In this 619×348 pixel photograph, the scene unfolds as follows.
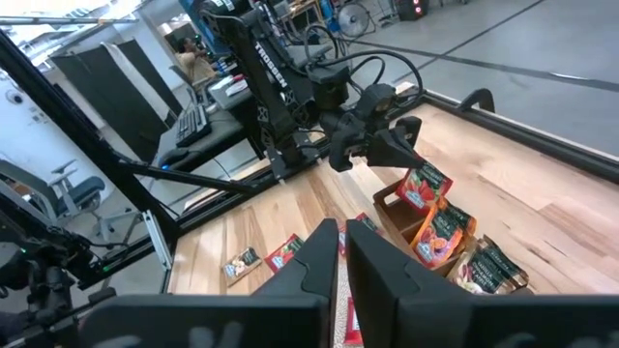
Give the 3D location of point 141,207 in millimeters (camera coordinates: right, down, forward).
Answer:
(-398, 73, 736)

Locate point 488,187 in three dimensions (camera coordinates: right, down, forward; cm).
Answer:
(28.3, 1.7, 49.4)

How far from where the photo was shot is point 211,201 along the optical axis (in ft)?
2.744

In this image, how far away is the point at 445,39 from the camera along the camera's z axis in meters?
3.497

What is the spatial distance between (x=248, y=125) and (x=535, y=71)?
2.288m

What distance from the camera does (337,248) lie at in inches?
3.28

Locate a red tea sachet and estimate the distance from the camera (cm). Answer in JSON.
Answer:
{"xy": [425, 187], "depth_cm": 44.4}

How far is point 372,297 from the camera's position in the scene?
7.4 centimetres

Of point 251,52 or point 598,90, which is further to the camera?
point 598,90

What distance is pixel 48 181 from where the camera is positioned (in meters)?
2.885

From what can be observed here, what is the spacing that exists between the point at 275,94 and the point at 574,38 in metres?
2.881

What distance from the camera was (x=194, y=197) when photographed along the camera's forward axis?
91.3 centimetres

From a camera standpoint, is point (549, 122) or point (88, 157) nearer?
point (88, 157)

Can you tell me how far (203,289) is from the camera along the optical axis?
0.599 meters

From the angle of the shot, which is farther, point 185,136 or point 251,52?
point 185,136

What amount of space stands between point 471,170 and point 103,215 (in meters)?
3.465

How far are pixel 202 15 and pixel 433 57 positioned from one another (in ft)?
10.688

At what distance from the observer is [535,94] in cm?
207.3
